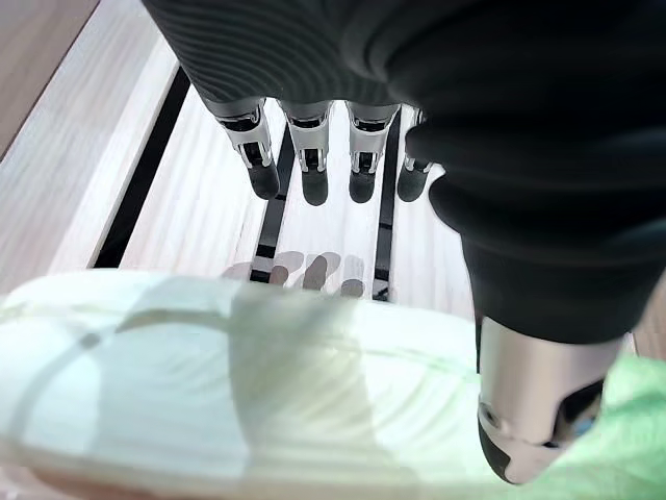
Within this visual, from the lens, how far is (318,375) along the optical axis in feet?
0.493

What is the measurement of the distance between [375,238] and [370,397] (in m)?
0.114

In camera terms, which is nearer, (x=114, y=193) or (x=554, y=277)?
(x=554, y=277)

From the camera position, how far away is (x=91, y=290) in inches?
6.03

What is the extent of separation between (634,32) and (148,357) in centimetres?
17.3

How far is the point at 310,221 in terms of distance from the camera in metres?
0.223

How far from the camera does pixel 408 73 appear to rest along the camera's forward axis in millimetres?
55

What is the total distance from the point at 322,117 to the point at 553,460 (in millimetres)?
133

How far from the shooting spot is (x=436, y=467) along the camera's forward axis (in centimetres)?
14.6

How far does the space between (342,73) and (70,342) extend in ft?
0.508

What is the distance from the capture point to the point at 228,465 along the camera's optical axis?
0.424 ft

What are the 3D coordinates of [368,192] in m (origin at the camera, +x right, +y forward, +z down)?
(0.014, 0.162, -0.039)

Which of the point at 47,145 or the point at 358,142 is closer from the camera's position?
the point at 358,142

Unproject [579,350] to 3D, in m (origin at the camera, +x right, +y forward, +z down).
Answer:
(0.048, 0.065, 0.016)

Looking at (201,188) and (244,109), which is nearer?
(244,109)

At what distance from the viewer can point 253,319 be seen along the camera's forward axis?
156mm

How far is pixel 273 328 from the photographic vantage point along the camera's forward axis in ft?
0.509

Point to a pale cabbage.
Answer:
(209, 384)
